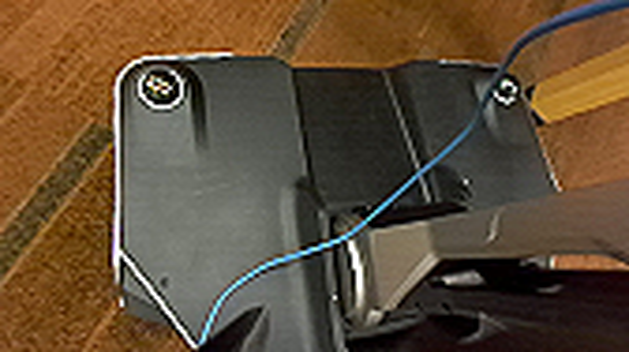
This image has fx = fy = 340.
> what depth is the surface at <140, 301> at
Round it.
About 37 centimeters.
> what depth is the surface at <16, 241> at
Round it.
About 61 centimeters.
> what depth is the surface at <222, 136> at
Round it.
About 43 centimeters.
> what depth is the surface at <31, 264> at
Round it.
About 60 centimeters.
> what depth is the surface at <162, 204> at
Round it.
About 39 centimeters.
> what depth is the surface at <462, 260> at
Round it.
About 26 centimeters.
